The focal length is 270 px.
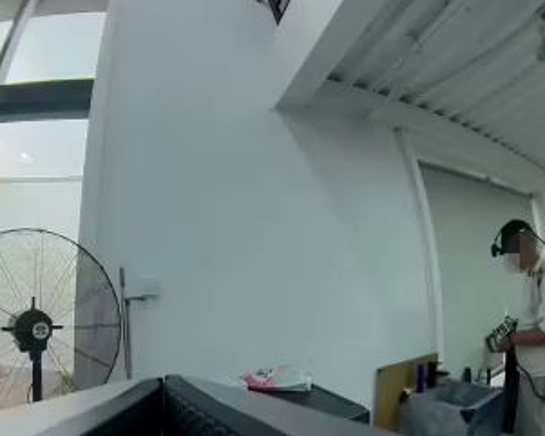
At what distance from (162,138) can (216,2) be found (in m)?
1.47

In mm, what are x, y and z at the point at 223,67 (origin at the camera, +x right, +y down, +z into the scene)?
(-270, -1018, 1756)

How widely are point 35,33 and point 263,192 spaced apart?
8.023ft

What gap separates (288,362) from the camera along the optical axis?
1378 mm

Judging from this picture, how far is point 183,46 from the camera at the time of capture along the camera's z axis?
5.555 feet

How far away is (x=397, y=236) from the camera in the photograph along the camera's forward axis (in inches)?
76.66

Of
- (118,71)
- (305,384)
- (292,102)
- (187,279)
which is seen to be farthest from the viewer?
(292,102)

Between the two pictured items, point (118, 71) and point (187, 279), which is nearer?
point (187, 279)

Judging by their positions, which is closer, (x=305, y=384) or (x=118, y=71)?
(x=305, y=384)

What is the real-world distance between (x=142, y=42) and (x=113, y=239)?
4.585 ft

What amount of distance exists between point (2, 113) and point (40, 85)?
362 millimetres

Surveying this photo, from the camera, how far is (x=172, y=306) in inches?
47.32

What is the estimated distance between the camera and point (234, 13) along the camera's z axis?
78.83 inches

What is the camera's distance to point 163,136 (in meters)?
1.43

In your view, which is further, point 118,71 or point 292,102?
point 292,102

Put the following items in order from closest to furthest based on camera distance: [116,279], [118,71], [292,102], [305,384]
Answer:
[305,384] < [116,279] < [118,71] < [292,102]

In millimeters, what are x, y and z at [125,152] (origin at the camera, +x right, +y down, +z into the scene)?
(-758, -372, 1313)

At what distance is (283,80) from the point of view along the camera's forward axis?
1695mm

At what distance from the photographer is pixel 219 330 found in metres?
1.27

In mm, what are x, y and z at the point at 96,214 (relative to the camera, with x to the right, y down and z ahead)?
(-847, -33, 1158)

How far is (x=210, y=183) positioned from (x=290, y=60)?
88.9 centimetres

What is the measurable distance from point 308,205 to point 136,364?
127.8 centimetres

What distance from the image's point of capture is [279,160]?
1.70 m
